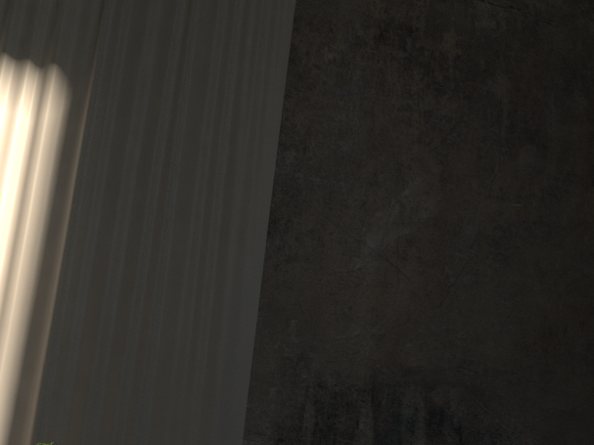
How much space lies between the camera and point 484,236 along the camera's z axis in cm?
807

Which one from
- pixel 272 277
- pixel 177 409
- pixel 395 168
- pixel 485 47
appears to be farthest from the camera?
pixel 485 47

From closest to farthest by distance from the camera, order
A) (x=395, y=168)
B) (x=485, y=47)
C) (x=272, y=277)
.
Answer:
(x=272, y=277) → (x=395, y=168) → (x=485, y=47)

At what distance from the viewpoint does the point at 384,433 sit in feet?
24.0

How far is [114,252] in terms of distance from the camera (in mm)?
6922

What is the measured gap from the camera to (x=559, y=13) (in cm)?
894

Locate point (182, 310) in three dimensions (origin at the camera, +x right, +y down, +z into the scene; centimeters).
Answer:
(-92, 71, 695)

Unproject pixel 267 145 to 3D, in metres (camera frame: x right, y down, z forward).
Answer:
(-0.25, -0.67, 7.56)

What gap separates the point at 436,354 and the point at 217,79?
3101 mm

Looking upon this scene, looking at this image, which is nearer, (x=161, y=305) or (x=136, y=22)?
(x=161, y=305)

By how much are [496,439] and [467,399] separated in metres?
0.45

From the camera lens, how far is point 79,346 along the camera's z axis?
6707 millimetres

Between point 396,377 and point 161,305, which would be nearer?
point 161,305

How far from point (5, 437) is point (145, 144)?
258 cm

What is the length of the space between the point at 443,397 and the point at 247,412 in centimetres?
180

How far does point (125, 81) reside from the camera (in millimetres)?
7354

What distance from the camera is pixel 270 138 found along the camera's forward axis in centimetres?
758

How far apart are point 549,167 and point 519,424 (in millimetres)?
2550

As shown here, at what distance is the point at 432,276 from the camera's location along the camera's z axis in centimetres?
782

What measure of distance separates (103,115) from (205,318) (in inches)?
73.6

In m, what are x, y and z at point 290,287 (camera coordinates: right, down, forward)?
(-0.06, 0.56, 7.44)

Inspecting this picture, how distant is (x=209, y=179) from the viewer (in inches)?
288
